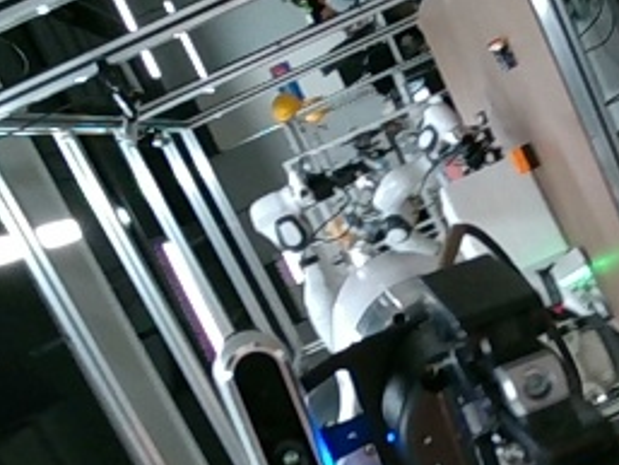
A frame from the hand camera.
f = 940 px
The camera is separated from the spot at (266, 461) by 34.8 centimetres.
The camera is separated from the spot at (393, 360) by 33.3 centimetres.
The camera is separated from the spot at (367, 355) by 34.2 centimetres.
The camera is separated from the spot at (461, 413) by 28.8 centimetres.
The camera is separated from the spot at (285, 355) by 34.6 centimetres.
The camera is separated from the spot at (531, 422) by 24.5 centimetres.
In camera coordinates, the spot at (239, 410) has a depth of 34.7 centimetres.
